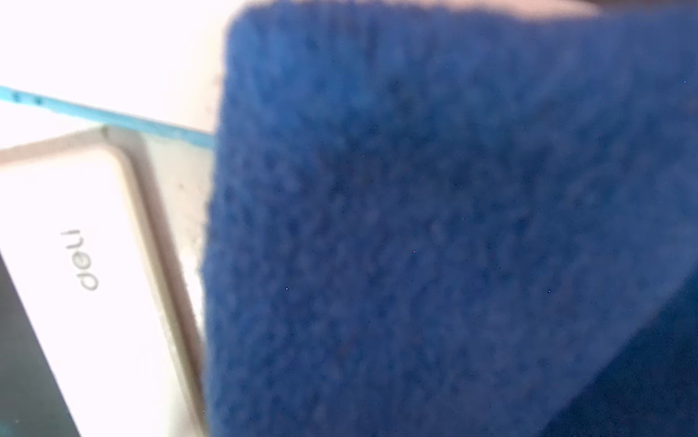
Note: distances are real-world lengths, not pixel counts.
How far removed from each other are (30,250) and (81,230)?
0.012 meters

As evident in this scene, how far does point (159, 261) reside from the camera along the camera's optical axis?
79mm

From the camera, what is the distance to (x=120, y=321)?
0.083 m

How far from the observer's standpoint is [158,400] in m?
0.088

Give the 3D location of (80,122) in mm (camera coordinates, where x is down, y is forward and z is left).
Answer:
(-15, 71, 45)

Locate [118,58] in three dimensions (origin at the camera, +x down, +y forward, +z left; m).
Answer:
(-0.023, 0.067, 0.036)

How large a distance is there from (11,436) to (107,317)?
40 millimetres

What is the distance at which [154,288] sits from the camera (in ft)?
0.262

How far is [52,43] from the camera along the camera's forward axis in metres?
0.067

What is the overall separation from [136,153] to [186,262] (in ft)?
0.065

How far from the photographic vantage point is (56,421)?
9.0 centimetres

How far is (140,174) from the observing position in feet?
0.244

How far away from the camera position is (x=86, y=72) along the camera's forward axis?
0.222 feet

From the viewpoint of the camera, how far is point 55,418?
90 millimetres

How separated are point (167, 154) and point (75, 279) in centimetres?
3.1

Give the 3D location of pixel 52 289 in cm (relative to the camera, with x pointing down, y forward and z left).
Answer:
(1.3, 8.1, 5.8)

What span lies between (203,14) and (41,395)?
81 millimetres
